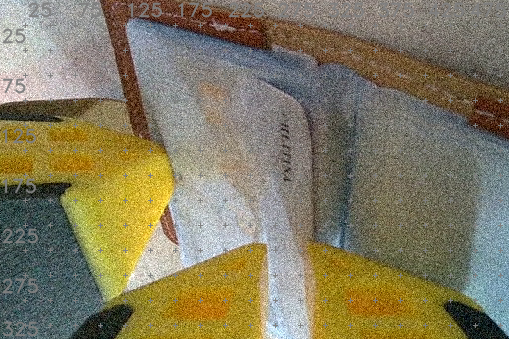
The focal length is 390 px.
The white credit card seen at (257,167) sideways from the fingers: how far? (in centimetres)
0.7 centimetres to the left

